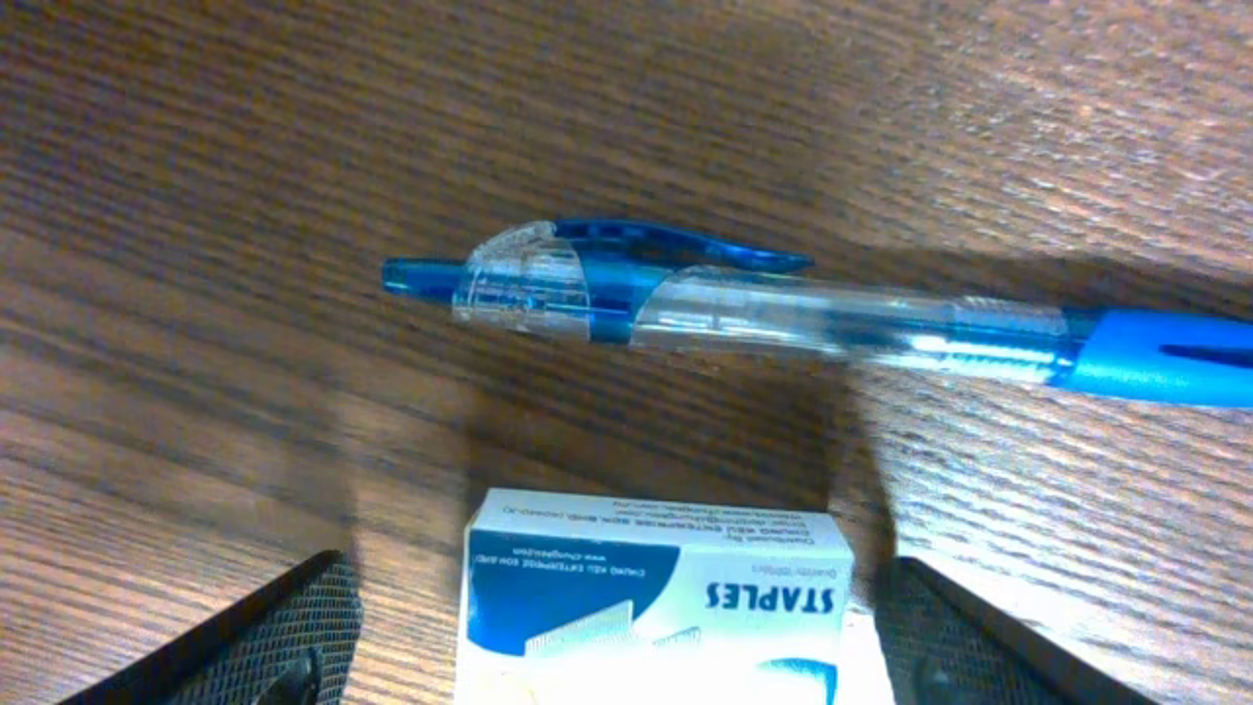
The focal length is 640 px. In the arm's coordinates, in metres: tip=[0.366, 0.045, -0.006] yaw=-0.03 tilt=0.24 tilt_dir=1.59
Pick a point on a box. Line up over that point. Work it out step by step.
Box: pixel (650, 604)
Going straight down, the gripper lands at: (619, 583)
Error right in the image: about 0.004 m
Error up in the image: about 0.003 m
Image right, in the arm's axes = (cos(yaw), sin(yaw)) = (cos(-0.03), sin(-0.03)) = (1.000, -0.030)
Image up, in the arm's axes = (-sin(yaw), cos(yaw)) = (0.030, 1.000)
Move = error right * image right + error up * image up = 0.004 * (1.000, -0.030) + 0.003 * (0.030, 1.000) = (0.004, 0.003) m
Goal = tip + move = (0.366, 0.045) + (0.004, 0.003) = (0.370, 0.048) m
Distance to move = sqrt(0.004^2 + 0.003^2) = 0.005 m
Lined up before moving (within 0.02 m)? 0.005 < 0.02, so yes
